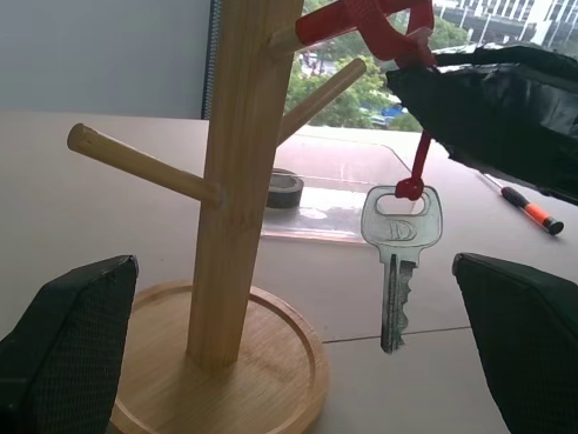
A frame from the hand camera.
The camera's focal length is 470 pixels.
Question: At what distance from the camera does the spot at <226, 400> appear? Measure in mm. A rough figure will do.
Answer: 228 mm

Question: Which of the spot at <201, 415> and the spot at <31, 325> is at the front, depth-wise?
Answer: The spot at <31, 325>

Question: What's the distance from my viewpoint to the spot at <334, 244>? Measure in mm. A rough figure will do.
Answer: 409 mm

Question: Let me know whether the spot at <167, 359> is farther from the camera than 100 mm. True or false?
Answer: True

Question: Tell me if the spot at <139, 374> is nearer to the camera than 160 mm. True or false?
Answer: False

Question: how far away is the spot at <239, 329> from the camera in this shot
Measure in mm. A rough figure will do.
Answer: 251 mm

Question: Distance, the spot at <167, 359> to the spot at <239, 329>? Measure in mm. A rough figure will do.
Answer: 41 mm

Question: The spot at <201, 415> to the spot at <226, 400>, how far? Measure in mm. A rough figure will do.
Answer: 16 mm

